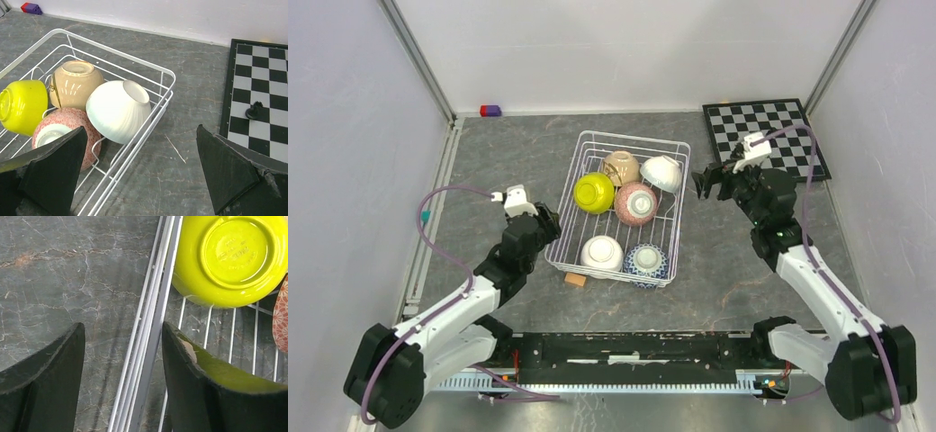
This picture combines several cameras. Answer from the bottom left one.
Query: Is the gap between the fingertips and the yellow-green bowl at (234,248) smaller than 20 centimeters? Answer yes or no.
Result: yes
